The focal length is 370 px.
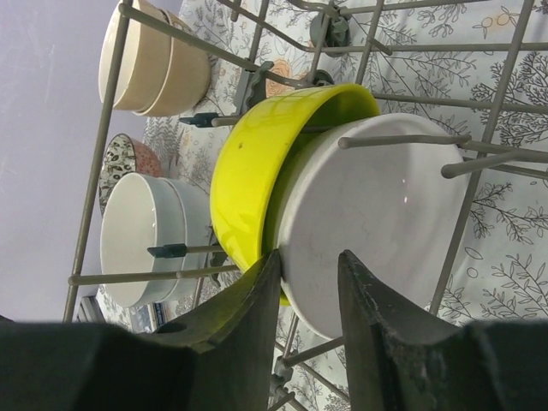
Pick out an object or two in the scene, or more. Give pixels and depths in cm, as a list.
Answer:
- glossy white round bowl (372, 214): 17.8 cm

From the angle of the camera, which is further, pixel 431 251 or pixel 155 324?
pixel 155 324

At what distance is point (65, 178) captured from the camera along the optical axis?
592mm

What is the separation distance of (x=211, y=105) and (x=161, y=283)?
0.210 m

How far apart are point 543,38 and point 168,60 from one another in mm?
314

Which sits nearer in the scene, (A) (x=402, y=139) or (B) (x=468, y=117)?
(A) (x=402, y=139)

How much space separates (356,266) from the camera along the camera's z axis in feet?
0.377

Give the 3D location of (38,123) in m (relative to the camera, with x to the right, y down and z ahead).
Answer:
(-0.318, -0.111, 0.536)

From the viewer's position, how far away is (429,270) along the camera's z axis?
0.198m

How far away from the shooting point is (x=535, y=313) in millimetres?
179

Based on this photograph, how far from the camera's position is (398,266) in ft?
0.627

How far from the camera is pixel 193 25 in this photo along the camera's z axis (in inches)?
18.51

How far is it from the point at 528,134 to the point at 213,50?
0.186m

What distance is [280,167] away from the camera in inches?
5.61

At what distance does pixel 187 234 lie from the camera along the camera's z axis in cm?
32.4

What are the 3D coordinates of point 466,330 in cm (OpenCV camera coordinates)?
(1.7, 1.1, 3.2)

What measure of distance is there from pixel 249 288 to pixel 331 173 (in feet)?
0.222

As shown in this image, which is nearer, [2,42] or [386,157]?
[386,157]
